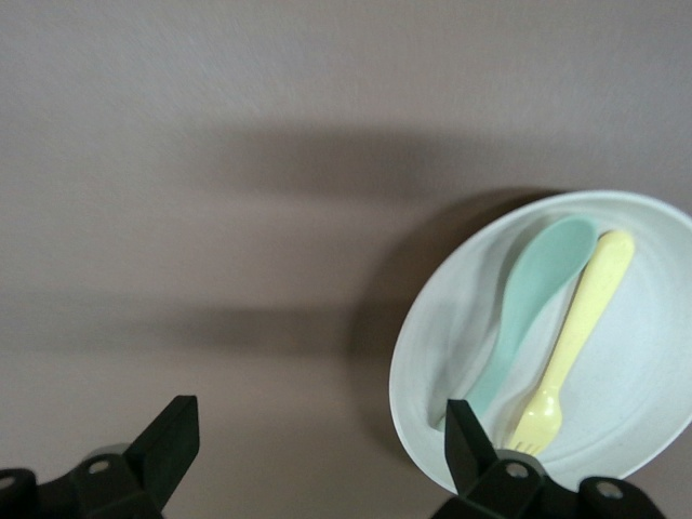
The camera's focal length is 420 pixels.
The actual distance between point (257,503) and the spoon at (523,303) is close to 208 millimeters.
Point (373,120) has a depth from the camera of 205 millimeters.
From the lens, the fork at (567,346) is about 249 millimeters away.
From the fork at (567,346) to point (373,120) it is 174 millimeters.
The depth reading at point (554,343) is 255 millimeters.
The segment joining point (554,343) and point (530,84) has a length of 150 millimeters.
